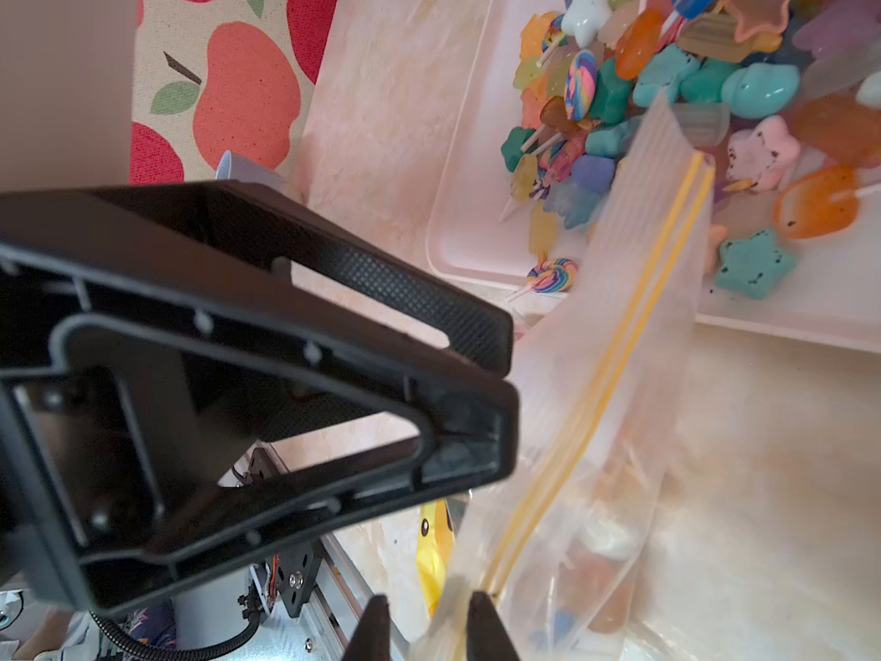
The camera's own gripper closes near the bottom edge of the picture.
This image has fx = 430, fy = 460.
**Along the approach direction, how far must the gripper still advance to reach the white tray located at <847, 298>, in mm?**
77 mm

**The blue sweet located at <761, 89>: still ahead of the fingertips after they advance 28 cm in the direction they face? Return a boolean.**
false

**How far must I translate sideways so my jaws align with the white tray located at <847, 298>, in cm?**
13.9 cm to the right

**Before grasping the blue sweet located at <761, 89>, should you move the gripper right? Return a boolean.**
true

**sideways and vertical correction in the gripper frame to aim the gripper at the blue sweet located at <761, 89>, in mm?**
117 mm to the right and 103 mm up

